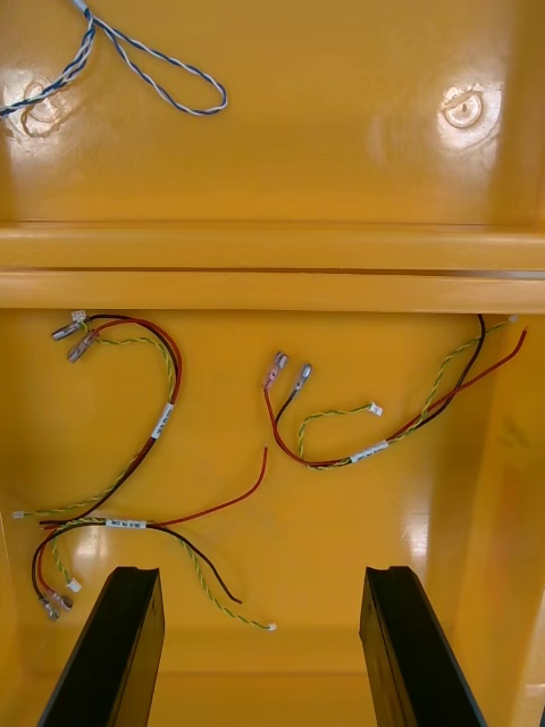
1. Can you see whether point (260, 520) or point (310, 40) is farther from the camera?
Point (260, 520).
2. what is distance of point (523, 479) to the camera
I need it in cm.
23.9 cm.
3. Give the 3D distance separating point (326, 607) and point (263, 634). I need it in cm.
4.8 cm.
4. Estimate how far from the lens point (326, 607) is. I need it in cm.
30.2 cm.
